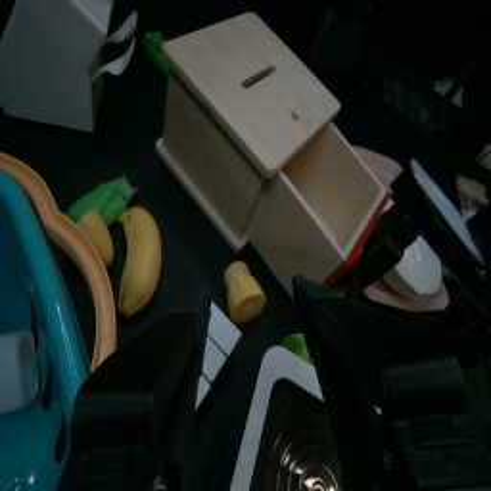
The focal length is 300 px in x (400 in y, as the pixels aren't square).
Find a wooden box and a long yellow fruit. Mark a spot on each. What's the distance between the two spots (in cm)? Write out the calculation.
Wooden box: pixel (250, 133), depth ≈ 27.1 cm
Long yellow fruit: pixel (139, 282), depth ≈ 26.9 cm
Difference in the image plane ≈ 14.2 cm
Depth difference = 27.1 - 26.9 = 0.2 cm
Distance = √(difference in the image plane² + depth difference²) = √(14.2² + 0.2²) = 14.2 cm
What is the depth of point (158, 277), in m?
0.285
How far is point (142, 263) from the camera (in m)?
0.275
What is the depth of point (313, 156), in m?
0.378
